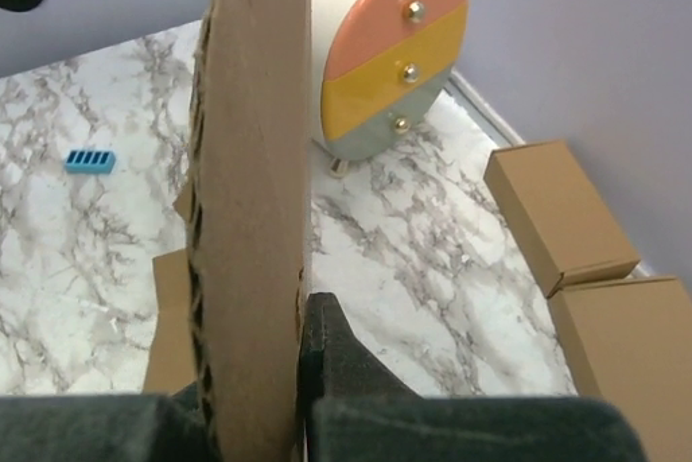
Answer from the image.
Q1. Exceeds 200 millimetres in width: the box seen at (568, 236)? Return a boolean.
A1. False

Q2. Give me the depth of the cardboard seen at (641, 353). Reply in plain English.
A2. Roughly 507 millimetres from the viewpoint.

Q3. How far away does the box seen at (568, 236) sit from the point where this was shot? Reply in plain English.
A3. About 567 millimetres from the camera.

